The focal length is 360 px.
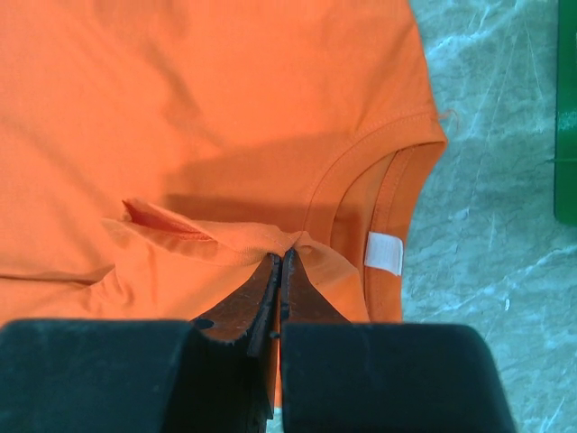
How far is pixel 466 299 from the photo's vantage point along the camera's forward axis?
27.8cm

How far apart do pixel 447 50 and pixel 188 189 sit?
0.691 ft

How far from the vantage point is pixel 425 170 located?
0.257 metres

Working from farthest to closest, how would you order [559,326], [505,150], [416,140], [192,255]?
[559,326] → [505,150] → [416,140] → [192,255]

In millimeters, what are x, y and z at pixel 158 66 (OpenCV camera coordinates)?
(-95, -102, 243)

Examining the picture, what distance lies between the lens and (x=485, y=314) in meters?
0.280

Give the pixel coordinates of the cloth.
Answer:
(261, 238)

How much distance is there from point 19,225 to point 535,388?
1.388 ft

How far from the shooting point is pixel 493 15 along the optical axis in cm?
25.0

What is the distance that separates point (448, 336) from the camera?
0.033m

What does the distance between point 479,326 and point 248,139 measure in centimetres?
23.2

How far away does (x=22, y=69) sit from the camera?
0.239 meters

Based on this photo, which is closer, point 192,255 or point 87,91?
point 192,255

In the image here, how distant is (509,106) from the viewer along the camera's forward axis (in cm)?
25.9

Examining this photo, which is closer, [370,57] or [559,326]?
[370,57]

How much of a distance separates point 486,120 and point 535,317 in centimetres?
16.3

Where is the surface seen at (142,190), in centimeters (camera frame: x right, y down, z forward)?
(-11.0, -1.7, 25.4)

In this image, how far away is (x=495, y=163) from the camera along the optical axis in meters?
0.264
